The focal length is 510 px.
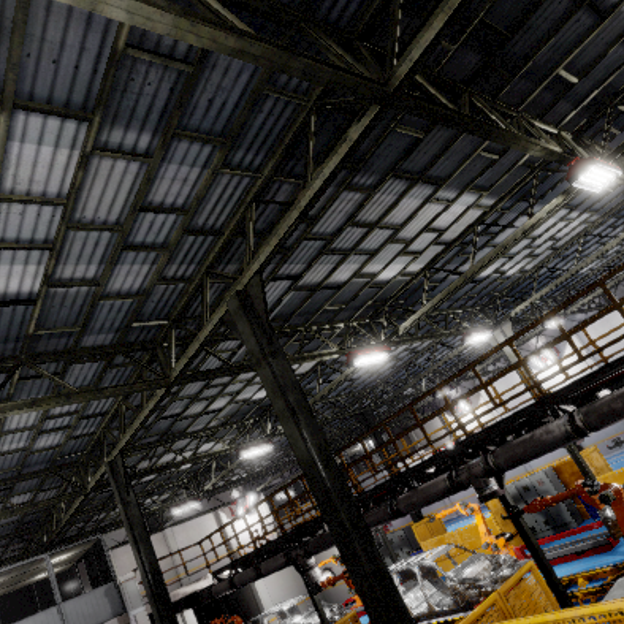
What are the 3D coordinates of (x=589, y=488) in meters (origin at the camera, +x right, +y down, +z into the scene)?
(4.74, 3.05, 8.54)

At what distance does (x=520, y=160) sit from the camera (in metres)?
12.1

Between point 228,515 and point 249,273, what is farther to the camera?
point 228,515

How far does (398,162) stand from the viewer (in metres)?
9.97

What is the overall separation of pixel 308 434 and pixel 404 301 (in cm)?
991

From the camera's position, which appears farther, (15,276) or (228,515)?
(228,515)

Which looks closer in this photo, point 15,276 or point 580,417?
point 15,276

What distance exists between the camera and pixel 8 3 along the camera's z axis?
4.90 meters

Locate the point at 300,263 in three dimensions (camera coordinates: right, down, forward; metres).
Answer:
(-0.28, -1.05, 11.71)

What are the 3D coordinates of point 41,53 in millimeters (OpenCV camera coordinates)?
(-2783, -2631, 5394)

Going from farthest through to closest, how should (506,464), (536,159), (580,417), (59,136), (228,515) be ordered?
(228,515) → (536,159) → (506,464) → (580,417) → (59,136)

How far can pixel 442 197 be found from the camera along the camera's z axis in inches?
475

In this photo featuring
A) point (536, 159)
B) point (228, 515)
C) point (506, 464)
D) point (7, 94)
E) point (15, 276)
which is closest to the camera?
point (7, 94)

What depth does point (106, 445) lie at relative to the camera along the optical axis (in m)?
16.3

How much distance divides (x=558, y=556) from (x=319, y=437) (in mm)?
10767

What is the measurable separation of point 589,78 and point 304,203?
6935 mm

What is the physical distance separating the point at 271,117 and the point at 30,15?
3.29 m

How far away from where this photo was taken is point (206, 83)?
260 inches

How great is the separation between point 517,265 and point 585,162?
933cm

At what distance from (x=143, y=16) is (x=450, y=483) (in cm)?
1005

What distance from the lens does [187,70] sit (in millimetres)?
6245

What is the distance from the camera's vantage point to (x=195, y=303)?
11099mm

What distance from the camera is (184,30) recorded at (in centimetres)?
462
